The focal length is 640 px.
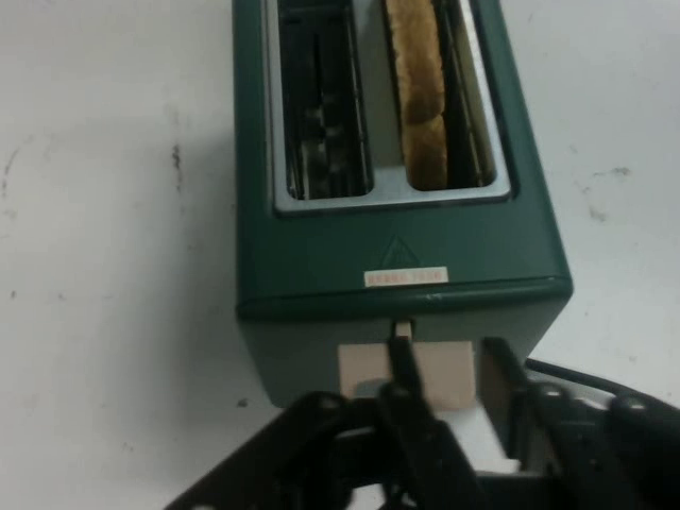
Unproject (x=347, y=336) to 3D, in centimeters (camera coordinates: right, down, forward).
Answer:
(0.3, 3.1, 24.5)

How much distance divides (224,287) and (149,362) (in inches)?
2.50

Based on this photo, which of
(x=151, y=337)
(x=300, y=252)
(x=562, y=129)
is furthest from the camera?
(x=562, y=129)

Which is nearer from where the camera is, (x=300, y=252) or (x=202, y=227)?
(x=300, y=252)

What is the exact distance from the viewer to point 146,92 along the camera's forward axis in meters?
0.471

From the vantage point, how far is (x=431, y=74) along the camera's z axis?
218mm

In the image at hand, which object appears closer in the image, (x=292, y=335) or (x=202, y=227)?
(x=292, y=335)

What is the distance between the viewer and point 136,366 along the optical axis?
385 mm

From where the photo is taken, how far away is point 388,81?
10.55 inches

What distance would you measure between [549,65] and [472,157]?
0.826ft

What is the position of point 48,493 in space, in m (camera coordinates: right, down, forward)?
(-0.160, 0.131, 0.355)

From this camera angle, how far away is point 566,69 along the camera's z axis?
18.65 inches

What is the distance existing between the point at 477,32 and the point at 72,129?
0.305m

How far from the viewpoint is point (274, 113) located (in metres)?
0.264

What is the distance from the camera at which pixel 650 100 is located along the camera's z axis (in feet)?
1.511

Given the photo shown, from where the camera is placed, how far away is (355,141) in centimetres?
27.9

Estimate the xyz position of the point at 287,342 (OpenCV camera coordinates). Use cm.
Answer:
(-2.1, 3.4, 24.9)

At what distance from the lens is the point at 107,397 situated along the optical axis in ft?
1.238

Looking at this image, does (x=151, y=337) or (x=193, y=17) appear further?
(x=193, y=17)

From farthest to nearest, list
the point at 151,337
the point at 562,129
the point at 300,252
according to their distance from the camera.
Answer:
the point at 562,129 → the point at 151,337 → the point at 300,252

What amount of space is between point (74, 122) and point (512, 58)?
321 mm

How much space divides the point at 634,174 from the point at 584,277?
0.087m

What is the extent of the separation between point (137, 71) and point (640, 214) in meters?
0.367
